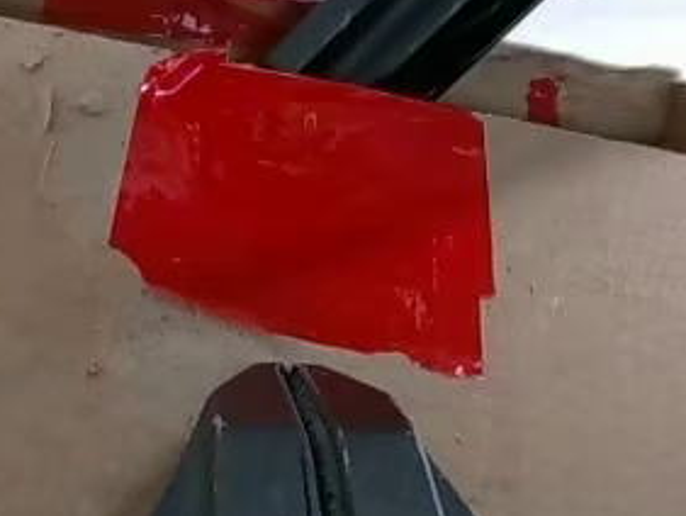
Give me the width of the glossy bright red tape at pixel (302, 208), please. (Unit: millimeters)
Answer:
47 millimeters.
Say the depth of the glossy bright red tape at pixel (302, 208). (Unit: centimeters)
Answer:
12.1 centimeters.
